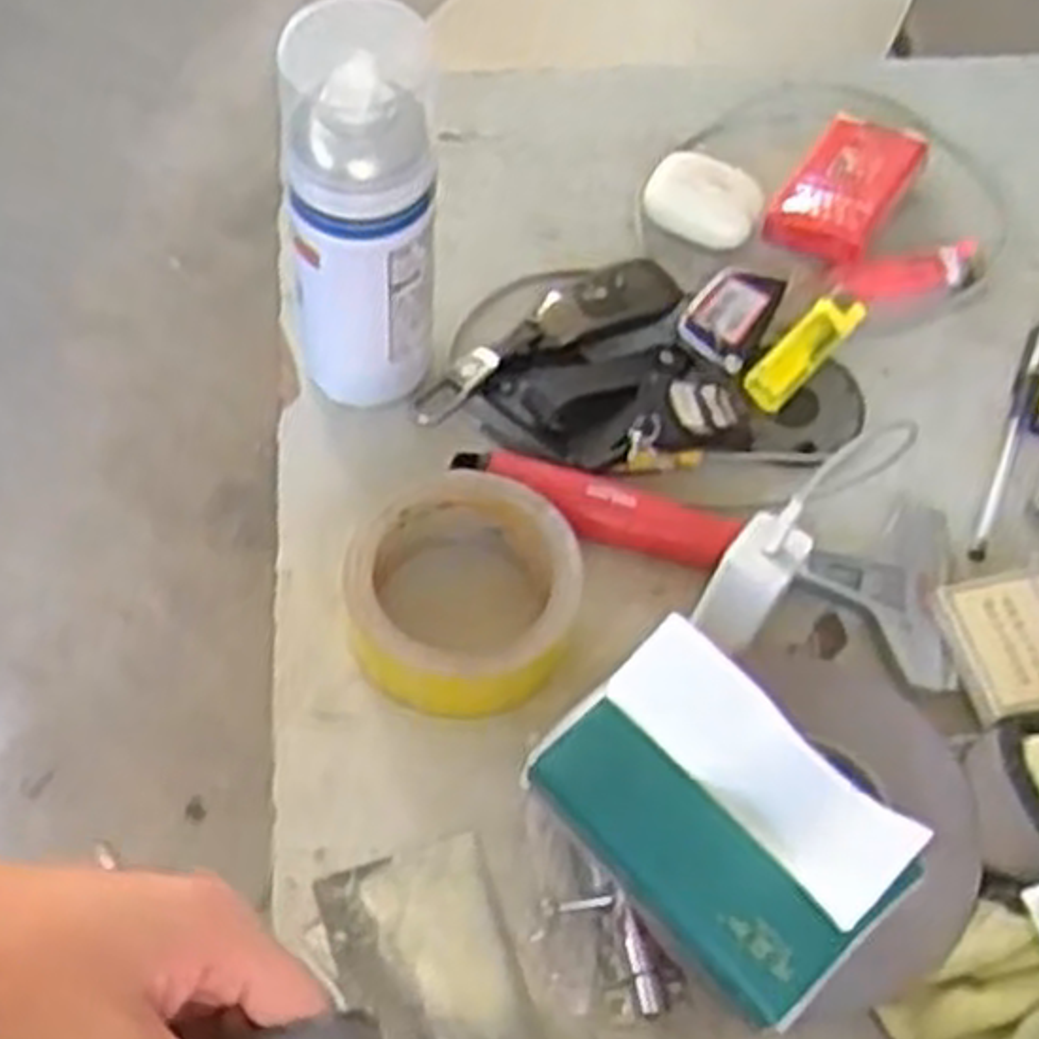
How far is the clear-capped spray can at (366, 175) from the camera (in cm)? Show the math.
Endpoints: (351, 0), (366, 407)
Actual span ≈ 18.7 cm
Span in pixels = √((366 − 351)² + (407 − 0)²) = 407 px
Focal length ≈ 1440 px
Depth = focal length × actual span / span in pixels = 1440 × 18.7 / 407 = 66.2 cm
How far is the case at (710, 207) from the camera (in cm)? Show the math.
Endpoints: (648, 177), (758, 224)
Actual span ≈ 6.4 cm
Span in pixels = √((758 − 648)² + (224 − 177)²) = 120 px
Depth = focal length × actual span / span in pixels = 1440 × 6.4 / 120 = 76.8 cm
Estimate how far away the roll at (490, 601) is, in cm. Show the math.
Endpoints: (462, 471), (462, 718)
Actual span ≈ 11.2 cm
Span in pixels = 718 − 471 = 247 px
Depth = focal length × actual span / span in pixels = 1440 × 11.2 / 247 = 65.3 cm
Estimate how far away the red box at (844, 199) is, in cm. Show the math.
Endpoints: (885, 125), (798, 254)
Actual span ≈ 8.3 cm
Span in pixels = √((885 − 798)² + (254 − 125)²) = 156 px
Depth = focal length × actual span / span in pixels = 1440 × 8.3 / 156 = 76.6 cm
